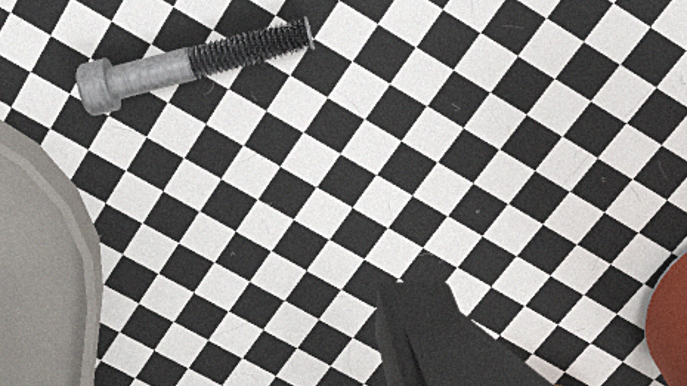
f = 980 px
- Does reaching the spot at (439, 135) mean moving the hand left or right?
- Right.
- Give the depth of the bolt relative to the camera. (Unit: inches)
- Approx. 8.6 in.
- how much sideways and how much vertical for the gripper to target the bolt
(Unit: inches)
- Right by 0.0 in, up by 0.3 in.
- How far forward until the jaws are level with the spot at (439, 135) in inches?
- Approx. 3.8 in.
